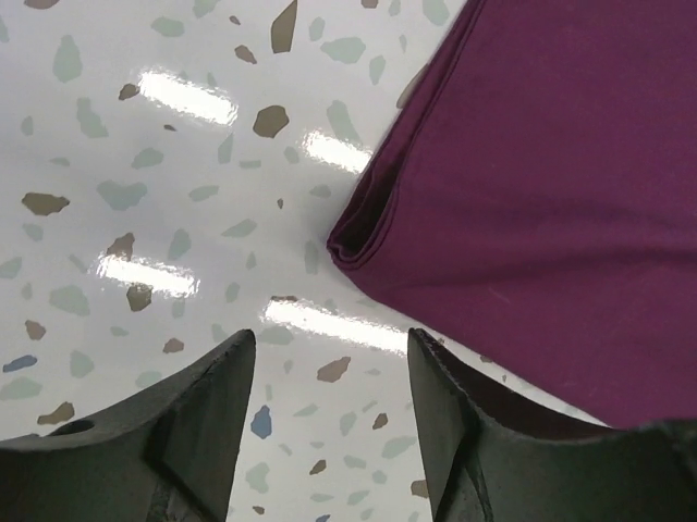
[request] what sideways move puts the gripper in line with the maroon cloth at <518, 216>? Round it.
[reply] 11 cm right
[request] What is the remaining forward travel for the fingers to reach the maroon cloth at <518, 216>? Round it.
[reply] 11 cm
